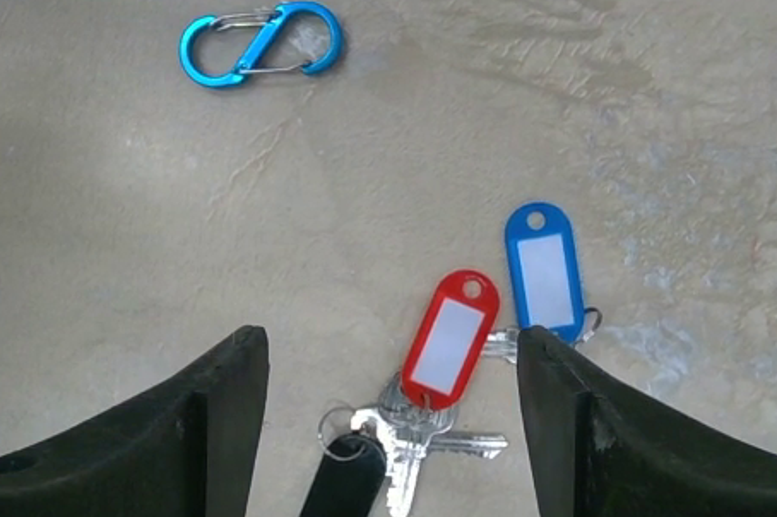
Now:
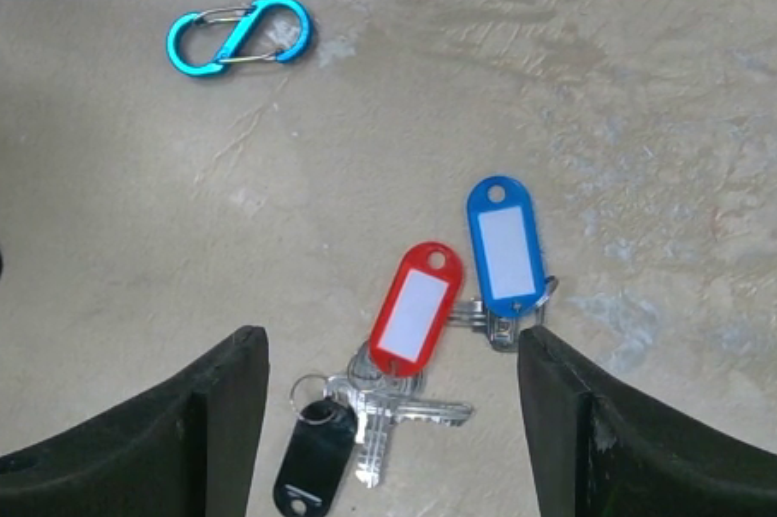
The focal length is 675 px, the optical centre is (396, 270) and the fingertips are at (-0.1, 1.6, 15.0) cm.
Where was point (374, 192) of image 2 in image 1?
[406, 216]
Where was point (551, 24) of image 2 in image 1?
[597, 43]
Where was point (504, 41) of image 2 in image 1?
[547, 59]
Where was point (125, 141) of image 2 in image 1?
[130, 155]
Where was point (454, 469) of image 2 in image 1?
[485, 500]
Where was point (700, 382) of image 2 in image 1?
[733, 411]
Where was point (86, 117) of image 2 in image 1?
[84, 128]
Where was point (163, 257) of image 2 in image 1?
[174, 283]
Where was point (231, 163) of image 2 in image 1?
[251, 182]
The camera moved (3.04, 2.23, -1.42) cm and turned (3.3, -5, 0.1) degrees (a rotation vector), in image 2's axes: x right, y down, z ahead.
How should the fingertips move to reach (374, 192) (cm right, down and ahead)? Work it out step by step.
Match in image 1: (406, 216)
Lens distortion: small
Corrected for the turn = (406, 216) rotated by (-3.3, 5, -0.1) degrees = (465, 255)
Shift in x = 465 - 374 = 91 px
Pixels from centre = 465 - 396 = 69 px
Depth = (focal length * move right - pixels from centre * move ahead) / shift = (675 * 3.04 - 69 * (-1.42)) / 91 = (2052 - (-97.98)) / 91 = 2149.98 / 91 = 23.6 cm
Right of the camera = (x - centre x) * depth / focal length = (374 - 396) * 23.6 / 675 = -0.8 cm
Down from the camera = (y - centre y) * depth / focal length = (192 - 270) * 23.6 / 675 = -2.7 cm
From the fingertips = (right, down, depth) - fingertips = (-0.8, -2.7, 23.6) - (-0.1, 1.6, 15.0) = (-0.7, -4.3, 8.6) cm
Between the fingers? no
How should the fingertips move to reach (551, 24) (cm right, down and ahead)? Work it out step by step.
Match in image 1: (597, 43)
Lens distortion: small
Corrected for the turn = (597, 43) rotated by (-3.3, 5, -0.1) degrees = (658, 79)
Shift in x = 658 - 551 = 107 px
Pixels from centre = 658 - 396 = 262 px
Depth = (focal length * move right - pixels from centre * move ahead) / shift = (675 * 3.04 - 262 * (-1.42)) / 107 = (2052 - (-372.04)) / 107 = 2424.04 / 107 = 22.7 cm
Right of the camera = (x - centre x) * depth / focal length = (551 - 396) * 22.7 / 675 = 5.2 cm
Down from the camera = (y - centre y) * depth / focal length = (24 - 270) * 22.7 / 675 = -8.3 cm
From the fingertips = (right, down, depth) - fingertips = (5.2, -8.3, 22.7) - (-0.1, 1.6, 15.0) = (5.3, -9.9, 7.7) cm
Between the fingers? no
